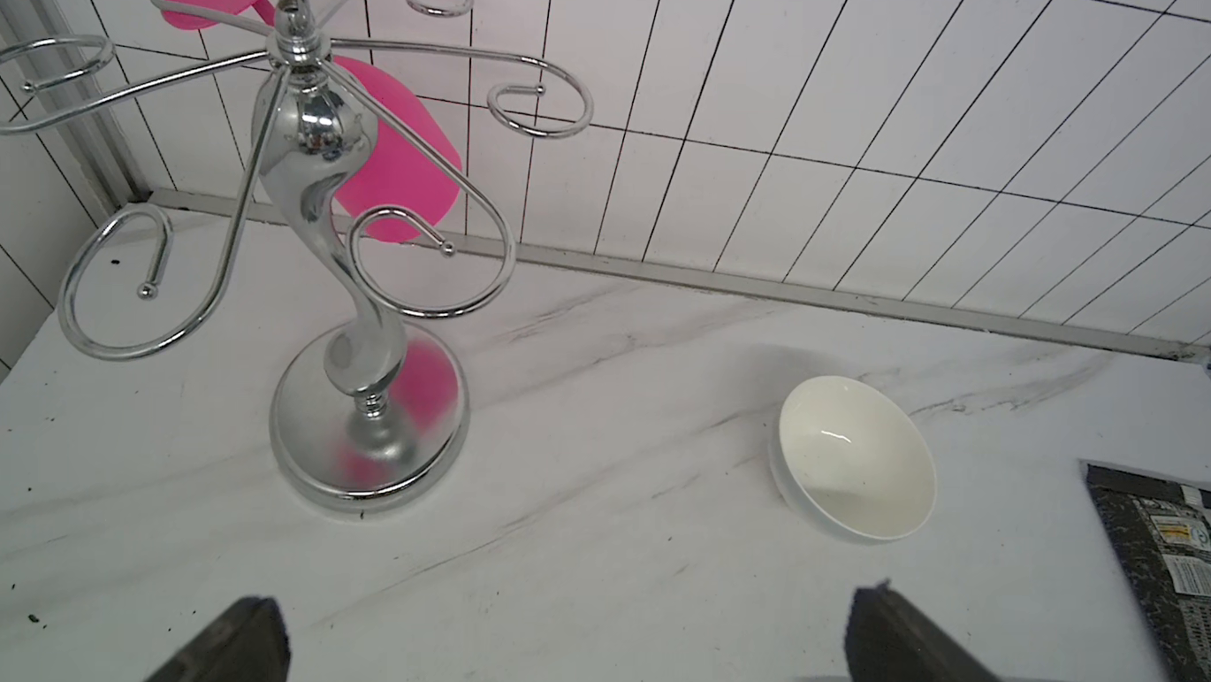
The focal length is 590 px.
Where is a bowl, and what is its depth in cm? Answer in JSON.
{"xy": [852, 459], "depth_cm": 48.5}
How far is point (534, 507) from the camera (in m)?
0.442
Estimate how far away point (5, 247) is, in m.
0.465
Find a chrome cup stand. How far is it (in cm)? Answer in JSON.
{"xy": [369, 400], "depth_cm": 43.1}
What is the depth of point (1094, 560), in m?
0.482
